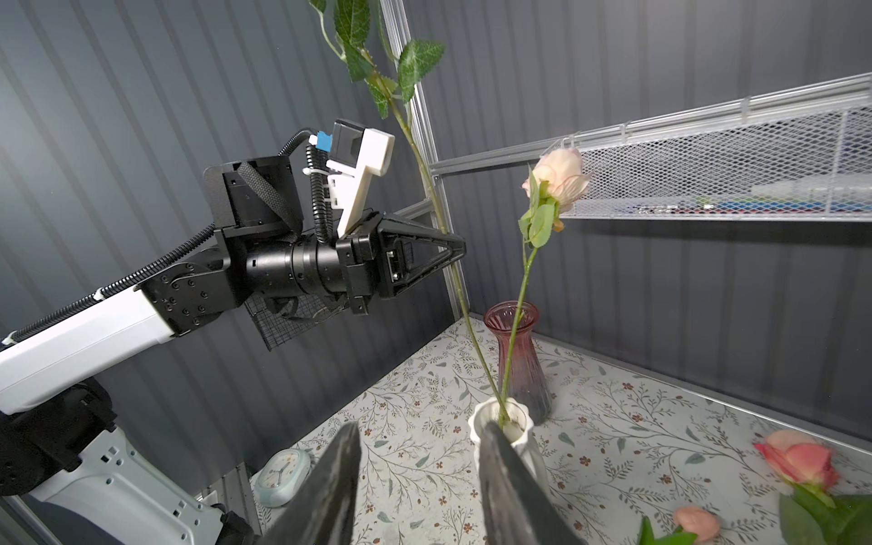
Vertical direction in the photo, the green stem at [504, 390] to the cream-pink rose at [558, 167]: up.
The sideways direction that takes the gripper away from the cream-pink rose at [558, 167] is left.
